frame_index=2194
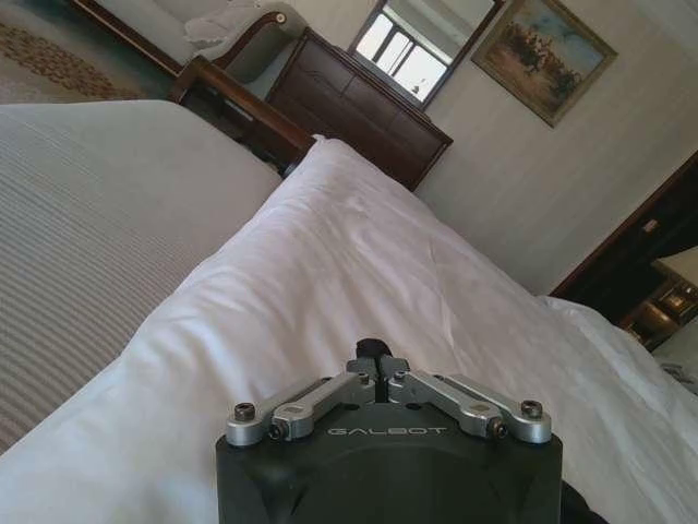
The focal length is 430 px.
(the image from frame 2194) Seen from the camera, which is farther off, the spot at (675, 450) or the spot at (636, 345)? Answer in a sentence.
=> When the spot at (675, 450) and the spot at (636, 345) are compared by camera distance, the farther is the spot at (636, 345).
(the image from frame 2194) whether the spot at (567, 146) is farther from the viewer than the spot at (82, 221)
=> yep
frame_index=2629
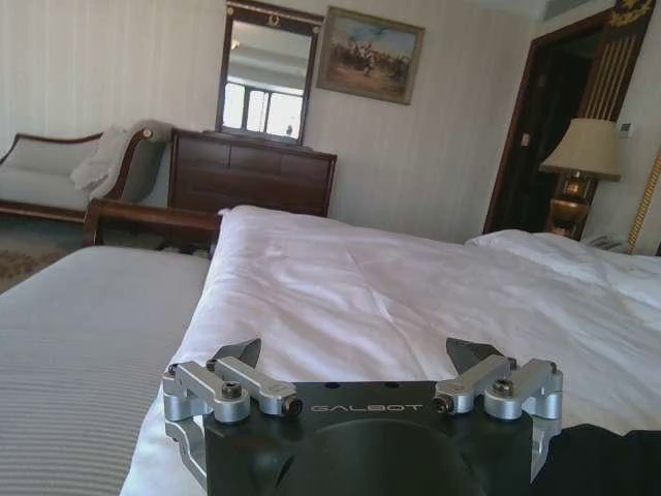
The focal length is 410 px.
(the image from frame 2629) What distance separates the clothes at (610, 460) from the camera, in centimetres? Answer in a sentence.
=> The range from the camera to the clothes at (610, 460) is 39.4 cm.
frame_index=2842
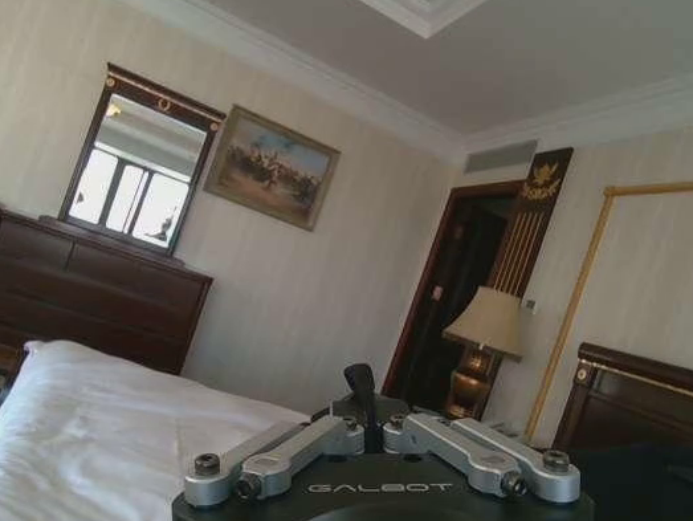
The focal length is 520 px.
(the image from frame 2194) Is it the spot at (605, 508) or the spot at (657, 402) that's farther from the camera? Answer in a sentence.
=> Of the spot at (605, 508) and the spot at (657, 402), the one sitting further away is the spot at (657, 402).
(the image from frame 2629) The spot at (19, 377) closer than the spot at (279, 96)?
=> yep
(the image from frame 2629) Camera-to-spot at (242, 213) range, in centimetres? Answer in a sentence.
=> The spot at (242, 213) has a depth from the camera of 144.8 cm.
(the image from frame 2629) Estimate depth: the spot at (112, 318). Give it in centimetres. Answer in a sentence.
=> Measured from the camera, the spot at (112, 318) is 88.8 cm away.
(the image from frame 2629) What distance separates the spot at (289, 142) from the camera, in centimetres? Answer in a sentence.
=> The range from the camera to the spot at (289, 142) is 330.4 cm.
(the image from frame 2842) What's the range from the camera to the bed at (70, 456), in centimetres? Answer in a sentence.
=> The estimated depth of the bed at (70, 456) from the camera is 85.4 cm.
